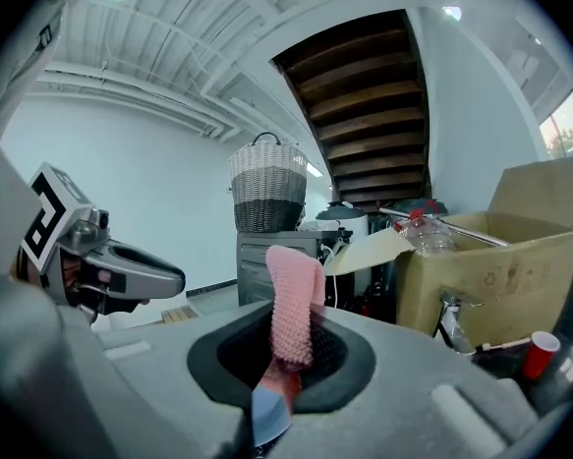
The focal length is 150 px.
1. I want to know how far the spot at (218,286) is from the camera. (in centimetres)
204
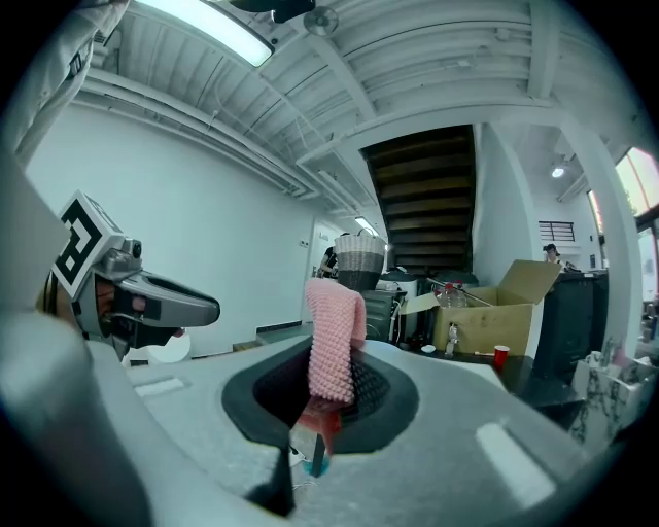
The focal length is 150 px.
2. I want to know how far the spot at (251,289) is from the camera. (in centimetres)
202
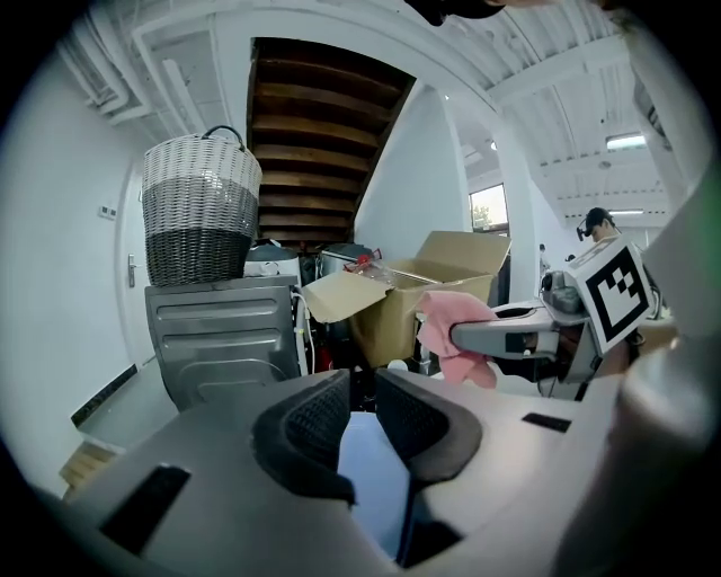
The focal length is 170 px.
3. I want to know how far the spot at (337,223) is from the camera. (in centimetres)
224
